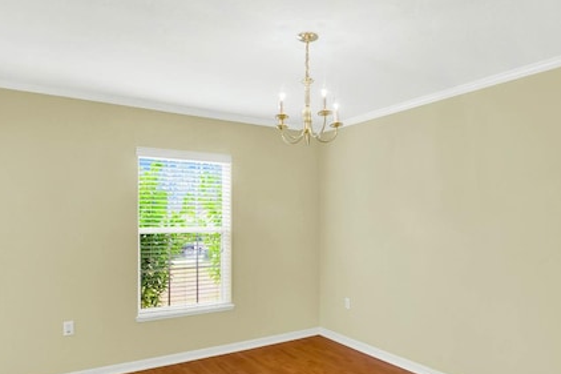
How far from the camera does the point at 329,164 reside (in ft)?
17.5

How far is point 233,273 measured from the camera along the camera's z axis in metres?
4.84

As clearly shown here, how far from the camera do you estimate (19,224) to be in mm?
3894

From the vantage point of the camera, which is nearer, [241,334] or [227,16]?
[227,16]

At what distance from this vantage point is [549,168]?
9.64ft

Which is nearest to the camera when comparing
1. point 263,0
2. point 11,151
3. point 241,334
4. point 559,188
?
point 263,0

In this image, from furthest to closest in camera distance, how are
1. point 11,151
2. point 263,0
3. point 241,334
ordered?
1. point 241,334
2. point 11,151
3. point 263,0

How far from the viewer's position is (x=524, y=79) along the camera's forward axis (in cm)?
315

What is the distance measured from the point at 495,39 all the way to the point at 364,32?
84 cm

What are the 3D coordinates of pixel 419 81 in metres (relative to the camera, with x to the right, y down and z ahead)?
(1.16, -0.86, 3.54)

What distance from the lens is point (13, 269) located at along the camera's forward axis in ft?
12.6

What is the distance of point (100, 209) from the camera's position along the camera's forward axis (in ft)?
13.9

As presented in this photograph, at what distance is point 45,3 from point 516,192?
3.25 metres

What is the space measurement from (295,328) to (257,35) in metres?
3.59

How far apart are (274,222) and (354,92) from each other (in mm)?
1901

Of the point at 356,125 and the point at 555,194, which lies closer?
the point at 555,194

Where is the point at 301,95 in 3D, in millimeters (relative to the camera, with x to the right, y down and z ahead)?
(204, -827, 4024)

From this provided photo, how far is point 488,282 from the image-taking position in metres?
3.30

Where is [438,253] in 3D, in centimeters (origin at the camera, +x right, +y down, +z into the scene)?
(143, 60, 377)

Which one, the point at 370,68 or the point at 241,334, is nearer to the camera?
the point at 370,68

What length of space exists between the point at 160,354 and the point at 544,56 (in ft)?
14.0

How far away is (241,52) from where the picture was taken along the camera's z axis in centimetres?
304

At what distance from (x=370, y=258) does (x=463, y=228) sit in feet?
4.15
